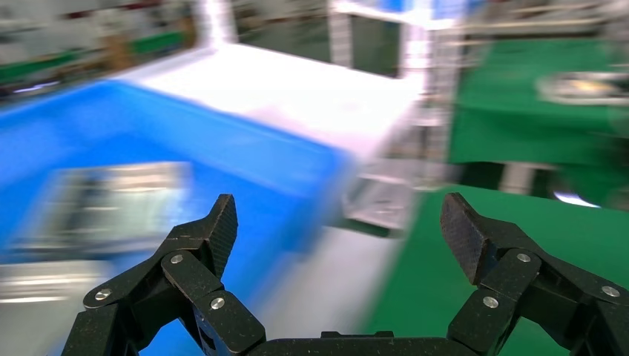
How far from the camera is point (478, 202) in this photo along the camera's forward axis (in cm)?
67.6

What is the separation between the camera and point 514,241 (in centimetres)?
11.4
